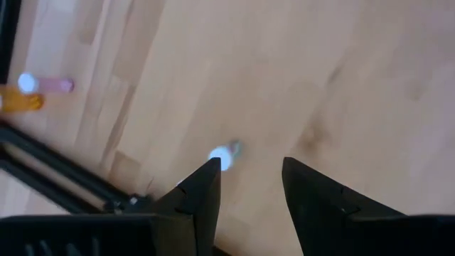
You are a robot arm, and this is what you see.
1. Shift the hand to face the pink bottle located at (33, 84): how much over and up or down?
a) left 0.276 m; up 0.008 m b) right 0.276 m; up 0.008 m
a) left 0.276 m; up 0.008 m
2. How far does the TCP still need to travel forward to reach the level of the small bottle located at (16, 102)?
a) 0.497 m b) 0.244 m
b) 0.244 m
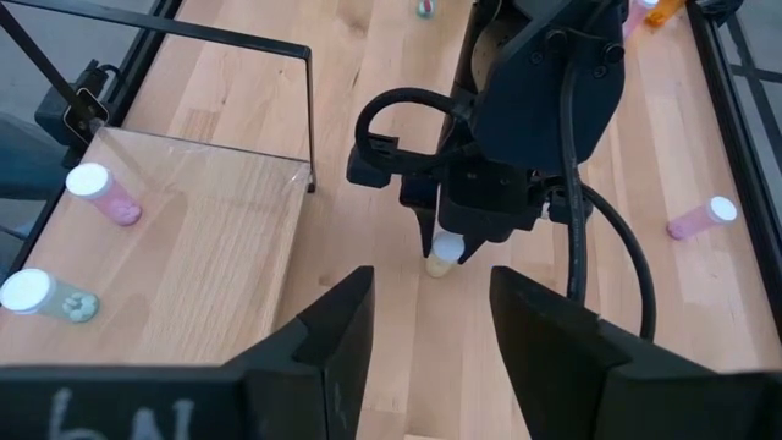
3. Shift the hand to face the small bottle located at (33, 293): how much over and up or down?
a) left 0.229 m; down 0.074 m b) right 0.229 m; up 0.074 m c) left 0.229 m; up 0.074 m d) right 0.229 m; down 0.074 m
a) left 0.229 m; down 0.074 m
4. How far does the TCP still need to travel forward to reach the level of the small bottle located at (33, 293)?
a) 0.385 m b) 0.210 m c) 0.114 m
c) 0.114 m
